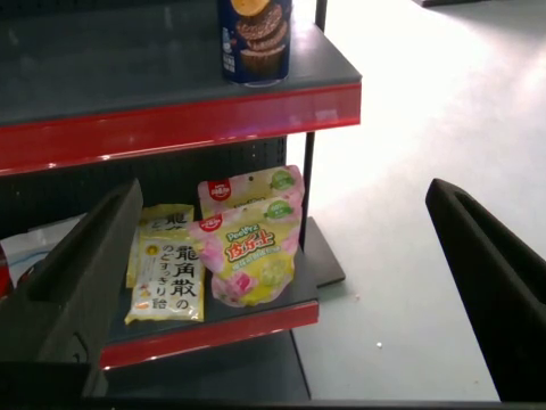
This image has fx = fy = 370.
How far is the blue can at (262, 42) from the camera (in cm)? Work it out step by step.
Actual size ≈ 6.3 cm
Edge pixels: (221, 42), (289, 42)
Size in the image = 289 - 221 = 68 px
Distance = focal length × actual size / size in the image = 370 × 6.3 / 68 = 34.3 cm
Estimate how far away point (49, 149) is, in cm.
33.0
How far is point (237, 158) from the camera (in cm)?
82.7
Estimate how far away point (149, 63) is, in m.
0.399
